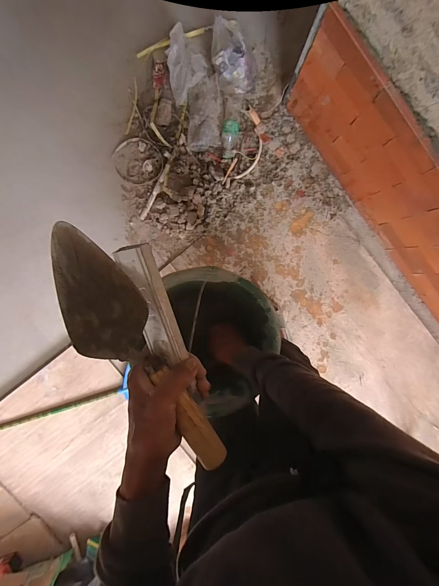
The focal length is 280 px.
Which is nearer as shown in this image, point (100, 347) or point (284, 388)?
point (100, 347)

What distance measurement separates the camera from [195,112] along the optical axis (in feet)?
3.31

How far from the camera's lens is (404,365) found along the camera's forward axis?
1.15 meters

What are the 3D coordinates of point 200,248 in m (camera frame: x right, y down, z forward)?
(-0.077, -0.179, 1.113)

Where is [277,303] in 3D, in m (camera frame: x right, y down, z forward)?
(0.237, 0.044, 1.136)

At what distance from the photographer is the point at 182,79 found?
0.98m

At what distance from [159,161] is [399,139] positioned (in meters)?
0.78

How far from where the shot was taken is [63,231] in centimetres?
29.6

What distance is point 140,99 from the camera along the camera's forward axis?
1.03 m

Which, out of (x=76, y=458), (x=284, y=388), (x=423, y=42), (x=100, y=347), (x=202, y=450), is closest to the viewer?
(x=100, y=347)

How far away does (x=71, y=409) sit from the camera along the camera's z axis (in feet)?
3.77

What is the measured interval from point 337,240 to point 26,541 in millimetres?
1803

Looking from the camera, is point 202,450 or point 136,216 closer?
point 202,450

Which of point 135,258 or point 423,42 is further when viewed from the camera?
point 423,42

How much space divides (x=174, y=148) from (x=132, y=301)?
0.96m

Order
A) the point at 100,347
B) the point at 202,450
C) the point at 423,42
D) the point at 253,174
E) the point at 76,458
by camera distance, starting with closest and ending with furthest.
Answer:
the point at 100,347, the point at 202,450, the point at 423,42, the point at 253,174, the point at 76,458

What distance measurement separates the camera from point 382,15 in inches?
22.92

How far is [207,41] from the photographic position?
1.02m

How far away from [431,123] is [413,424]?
3.720ft

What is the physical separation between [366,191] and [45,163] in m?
1.21

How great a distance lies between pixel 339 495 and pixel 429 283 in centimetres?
103.4

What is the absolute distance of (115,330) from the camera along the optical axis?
279mm

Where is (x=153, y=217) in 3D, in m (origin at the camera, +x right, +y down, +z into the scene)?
(-0.259, -0.295, 1.090)
